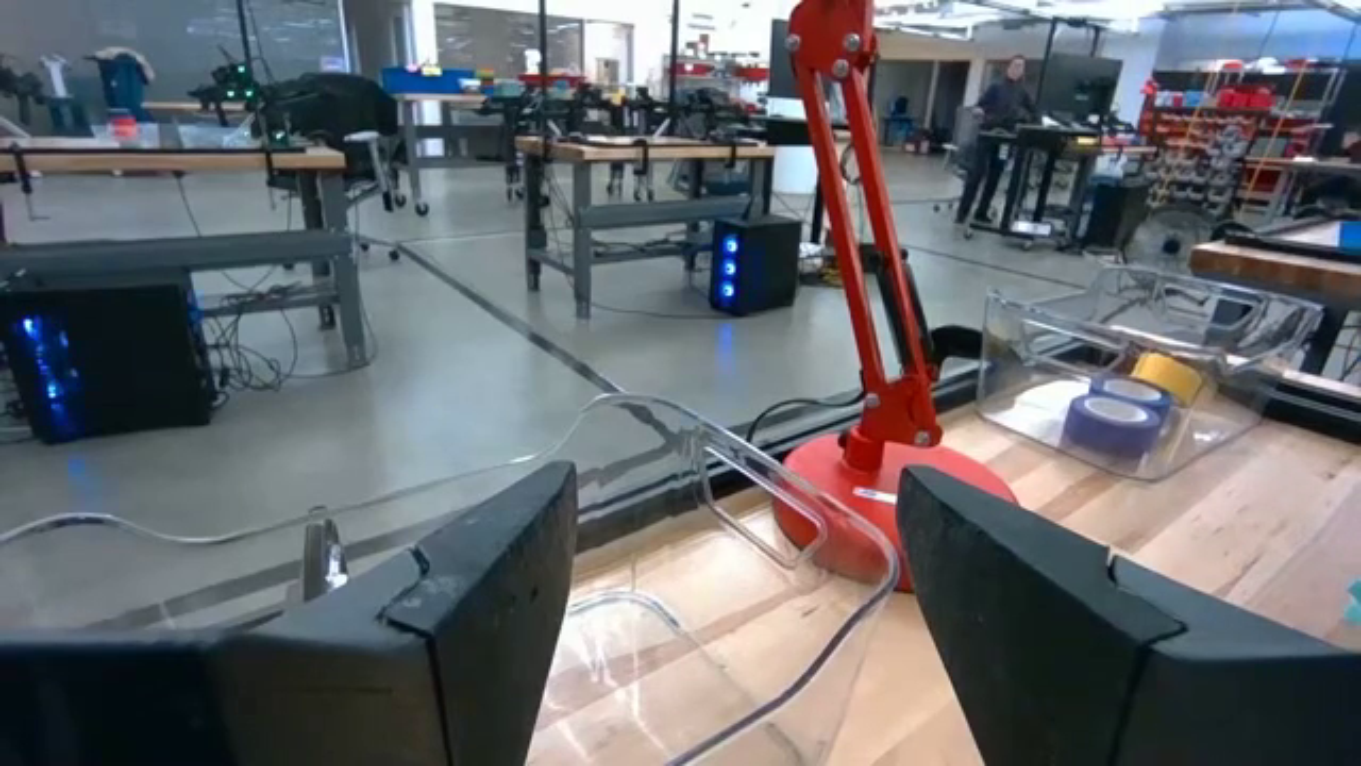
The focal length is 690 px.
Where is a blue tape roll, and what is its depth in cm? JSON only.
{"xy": [1113, 426], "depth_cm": 51.7}
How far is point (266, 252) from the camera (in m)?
2.39
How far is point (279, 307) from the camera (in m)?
2.80
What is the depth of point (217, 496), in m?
1.99
